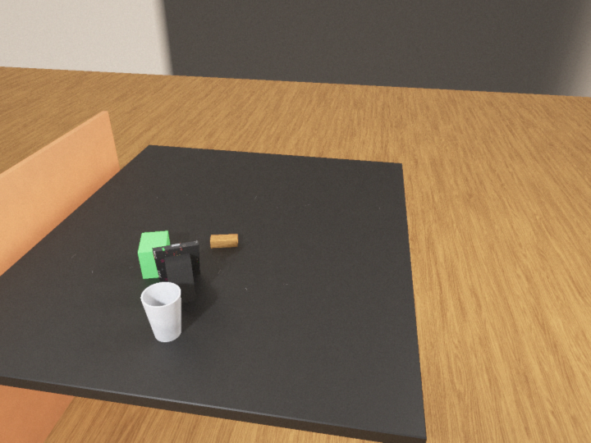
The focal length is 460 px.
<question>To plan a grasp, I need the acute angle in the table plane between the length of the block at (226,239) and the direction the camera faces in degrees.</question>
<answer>~84°</answer>
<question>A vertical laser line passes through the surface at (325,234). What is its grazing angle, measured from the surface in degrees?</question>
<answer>~90°</answer>
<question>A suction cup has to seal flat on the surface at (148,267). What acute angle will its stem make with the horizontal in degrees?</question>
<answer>~0°</answer>
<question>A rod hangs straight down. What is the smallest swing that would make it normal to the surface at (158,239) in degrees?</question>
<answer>~0°</answer>
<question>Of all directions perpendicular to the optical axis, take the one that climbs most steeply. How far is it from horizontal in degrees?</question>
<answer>~58°</answer>
